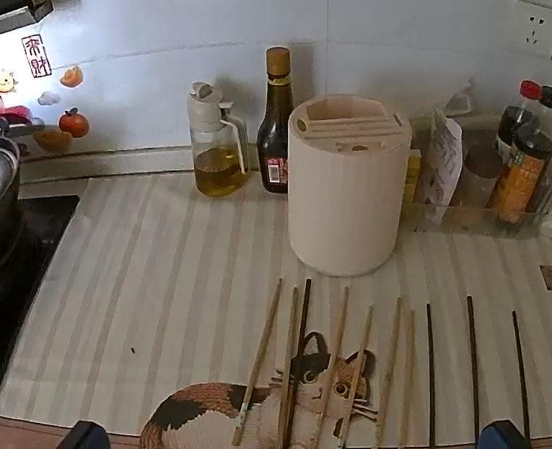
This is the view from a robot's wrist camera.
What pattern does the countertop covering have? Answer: Pale vertical stripes
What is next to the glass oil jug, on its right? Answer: A dark bottle with a yellowish cap
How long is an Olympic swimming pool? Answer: An Olympic swimming pool is 50 metres long.
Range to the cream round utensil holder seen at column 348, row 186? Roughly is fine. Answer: 38 cm.
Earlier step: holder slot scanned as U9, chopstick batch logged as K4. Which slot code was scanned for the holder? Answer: The holder slot was scanned as U9.
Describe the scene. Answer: A kitchen counter with a striped covering has several light and dark chopsticks laid out near the front, some over a picture of a cat. A cream round container stands behind them, with bottles along the tiled wall. Part of a black stove with a pan is visible at the left.
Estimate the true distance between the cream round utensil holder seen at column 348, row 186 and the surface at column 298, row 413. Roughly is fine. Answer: 20 cm.
